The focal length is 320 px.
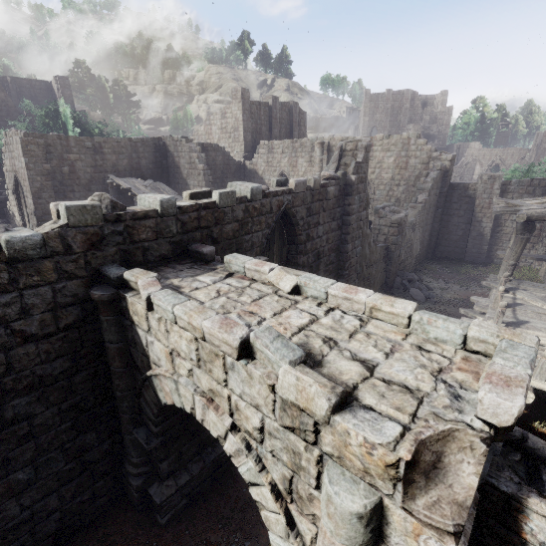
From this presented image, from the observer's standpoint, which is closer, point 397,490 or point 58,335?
point 397,490

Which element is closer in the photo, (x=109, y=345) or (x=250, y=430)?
(x=250, y=430)

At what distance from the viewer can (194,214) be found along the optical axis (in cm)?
656

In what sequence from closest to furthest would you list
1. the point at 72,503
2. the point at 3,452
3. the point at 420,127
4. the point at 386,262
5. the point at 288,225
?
the point at 3,452, the point at 72,503, the point at 288,225, the point at 386,262, the point at 420,127

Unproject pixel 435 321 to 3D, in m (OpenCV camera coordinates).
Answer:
(1.81, 0.54, 3.58)

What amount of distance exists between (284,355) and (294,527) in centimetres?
193

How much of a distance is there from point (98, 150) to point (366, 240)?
20293mm

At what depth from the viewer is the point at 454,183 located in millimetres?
23917

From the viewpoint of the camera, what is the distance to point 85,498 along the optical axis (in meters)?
5.92

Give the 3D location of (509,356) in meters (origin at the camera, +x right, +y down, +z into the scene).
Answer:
(2.12, 0.75, 2.90)

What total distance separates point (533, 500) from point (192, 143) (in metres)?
26.7

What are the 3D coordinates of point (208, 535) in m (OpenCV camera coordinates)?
(-1.24, 5.06, 6.00)

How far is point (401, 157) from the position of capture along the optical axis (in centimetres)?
2475

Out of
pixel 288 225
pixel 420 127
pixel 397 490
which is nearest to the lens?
pixel 397 490

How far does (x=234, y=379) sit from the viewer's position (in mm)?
3399

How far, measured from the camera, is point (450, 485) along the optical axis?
233 centimetres

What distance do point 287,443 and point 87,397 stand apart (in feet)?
14.1

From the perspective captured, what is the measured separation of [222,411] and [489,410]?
2.64 metres

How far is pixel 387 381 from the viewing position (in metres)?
2.97

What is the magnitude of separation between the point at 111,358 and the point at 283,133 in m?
38.8

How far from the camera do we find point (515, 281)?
1270 centimetres

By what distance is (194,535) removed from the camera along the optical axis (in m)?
5.97

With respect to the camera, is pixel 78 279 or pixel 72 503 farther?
pixel 72 503
